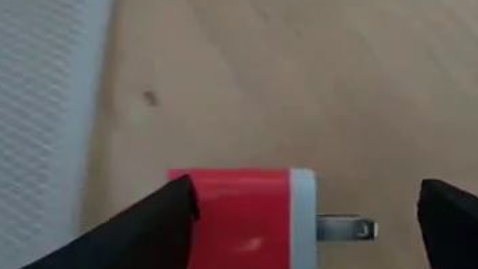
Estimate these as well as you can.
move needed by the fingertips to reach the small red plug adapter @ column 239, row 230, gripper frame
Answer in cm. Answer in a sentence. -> Relative to the gripper's fingertips, the small red plug adapter @ column 239, row 230 is positioned 1.6 centimetres left, 0.9 centimetres down and 0.1 centimetres back.
